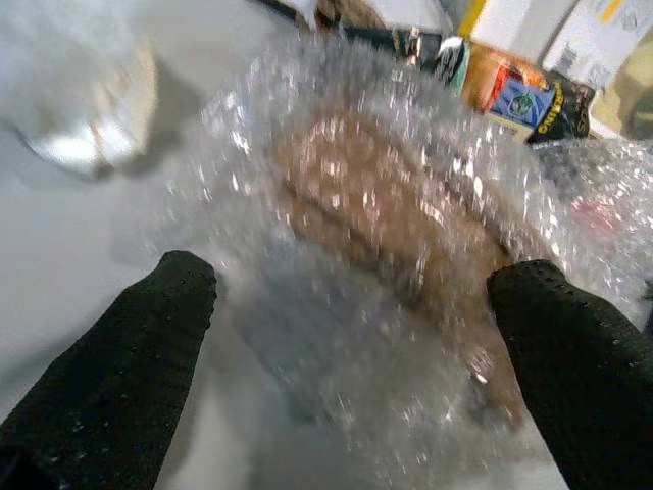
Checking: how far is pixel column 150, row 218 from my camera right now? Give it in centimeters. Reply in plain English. Somewhere near 11.4 cm.
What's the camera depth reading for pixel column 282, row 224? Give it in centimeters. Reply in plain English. Around 10.7 cm.
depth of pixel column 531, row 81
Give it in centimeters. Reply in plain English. I'd say 14.4 cm.
